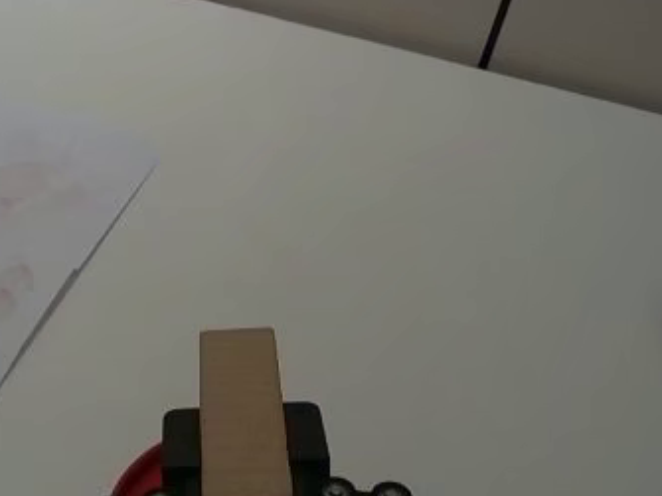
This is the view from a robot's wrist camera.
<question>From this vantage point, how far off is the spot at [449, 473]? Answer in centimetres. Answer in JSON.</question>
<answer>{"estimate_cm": 22.4}</answer>
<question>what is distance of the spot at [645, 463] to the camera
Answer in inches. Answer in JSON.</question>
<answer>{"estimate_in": 9.5}</answer>
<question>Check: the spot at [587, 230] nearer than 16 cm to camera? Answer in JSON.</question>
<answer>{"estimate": false}</answer>
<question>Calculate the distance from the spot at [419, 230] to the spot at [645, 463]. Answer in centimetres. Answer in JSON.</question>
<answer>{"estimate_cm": 10.8}</answer>
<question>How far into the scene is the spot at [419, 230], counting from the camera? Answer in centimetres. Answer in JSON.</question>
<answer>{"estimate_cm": 30.0}</answer>
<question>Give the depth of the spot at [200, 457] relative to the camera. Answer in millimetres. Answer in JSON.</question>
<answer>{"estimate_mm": 160}</answer>
